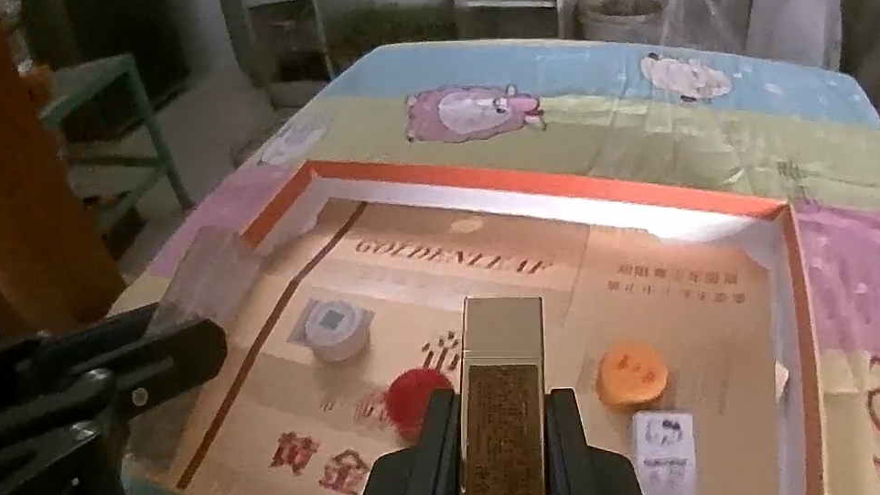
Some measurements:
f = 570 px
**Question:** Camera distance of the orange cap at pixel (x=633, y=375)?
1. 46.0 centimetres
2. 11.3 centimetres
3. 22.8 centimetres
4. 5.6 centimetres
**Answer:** 3

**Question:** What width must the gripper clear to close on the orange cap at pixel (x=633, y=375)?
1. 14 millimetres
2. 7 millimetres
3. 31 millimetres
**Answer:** 3

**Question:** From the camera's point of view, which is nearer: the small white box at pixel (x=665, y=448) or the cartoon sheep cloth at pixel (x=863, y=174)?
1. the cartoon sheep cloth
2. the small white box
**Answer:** 2

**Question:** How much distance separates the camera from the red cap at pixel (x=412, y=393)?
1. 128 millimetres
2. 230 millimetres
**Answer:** 2

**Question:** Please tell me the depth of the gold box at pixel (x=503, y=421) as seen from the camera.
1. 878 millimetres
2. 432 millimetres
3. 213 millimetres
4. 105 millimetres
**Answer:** 4

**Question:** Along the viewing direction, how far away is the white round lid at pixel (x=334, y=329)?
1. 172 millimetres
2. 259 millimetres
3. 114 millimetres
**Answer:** 2

